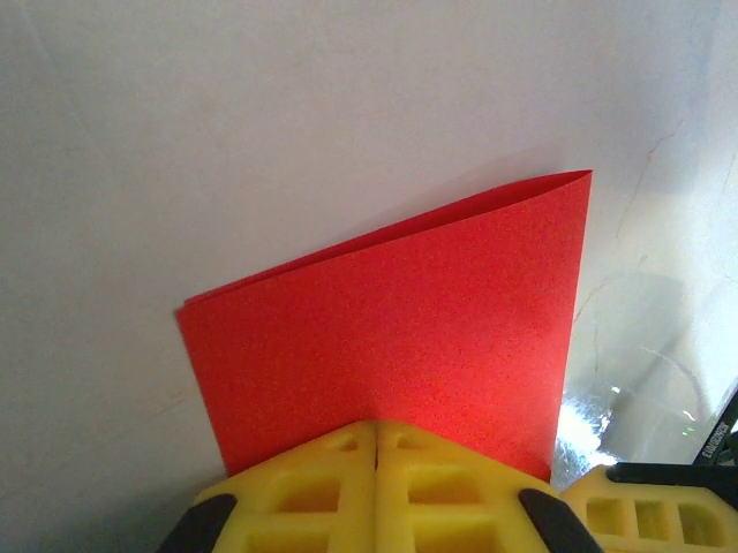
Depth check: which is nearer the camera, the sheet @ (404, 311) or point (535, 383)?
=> The sheet @ (404, 311).
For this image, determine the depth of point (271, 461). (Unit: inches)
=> 2.9 inches.
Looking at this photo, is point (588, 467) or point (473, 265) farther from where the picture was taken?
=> Point (588, 467).
